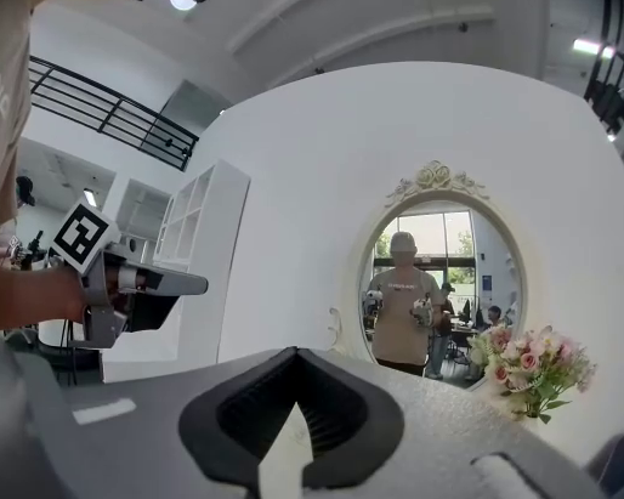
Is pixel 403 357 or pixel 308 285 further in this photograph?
pixel 308 285

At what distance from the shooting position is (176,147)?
7.649ft

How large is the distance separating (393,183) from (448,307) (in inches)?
16.13

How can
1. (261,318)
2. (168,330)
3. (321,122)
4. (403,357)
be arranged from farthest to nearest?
(168,330)
(321,122)
(261,318)
(403,357)

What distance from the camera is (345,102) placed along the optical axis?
2.703 feet

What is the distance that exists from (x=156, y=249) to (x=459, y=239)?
1.97 meters

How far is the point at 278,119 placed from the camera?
1156 mm

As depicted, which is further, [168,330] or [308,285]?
[168,330]

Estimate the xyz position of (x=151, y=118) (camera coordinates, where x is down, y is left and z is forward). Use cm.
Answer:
(-215.4, 249.1, 196.8)

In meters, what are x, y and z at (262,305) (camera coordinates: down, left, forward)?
(0.244, 0.214, 0.763)

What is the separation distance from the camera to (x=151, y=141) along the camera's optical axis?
2039 millimetres

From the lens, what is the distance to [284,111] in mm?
1153

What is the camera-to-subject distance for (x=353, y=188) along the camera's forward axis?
25.89 inches

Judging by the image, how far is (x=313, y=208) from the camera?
0.74 metres

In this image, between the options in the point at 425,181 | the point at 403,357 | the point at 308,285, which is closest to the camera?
the point at 403,357

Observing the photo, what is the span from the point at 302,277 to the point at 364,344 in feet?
1.05

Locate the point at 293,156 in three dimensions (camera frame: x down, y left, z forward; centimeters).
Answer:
(-49.8, 9.4, 92.4)

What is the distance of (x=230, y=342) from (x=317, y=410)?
952mm

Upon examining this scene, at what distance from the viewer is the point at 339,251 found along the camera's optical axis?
0.63 m

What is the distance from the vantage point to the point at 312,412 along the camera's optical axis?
81mm

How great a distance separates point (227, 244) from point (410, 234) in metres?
0.90

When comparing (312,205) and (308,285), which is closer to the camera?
(308,285)

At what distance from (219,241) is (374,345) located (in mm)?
887
